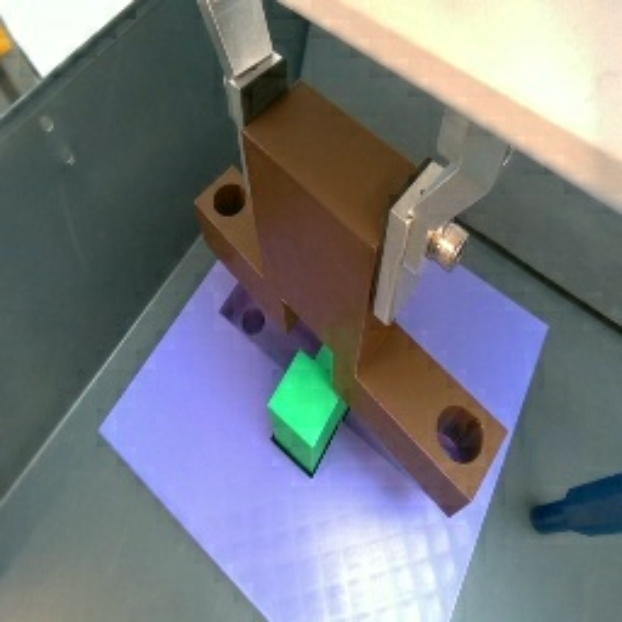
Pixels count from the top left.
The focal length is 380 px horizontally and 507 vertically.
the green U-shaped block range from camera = 0.201 meters.
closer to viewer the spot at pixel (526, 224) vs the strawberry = Not found.
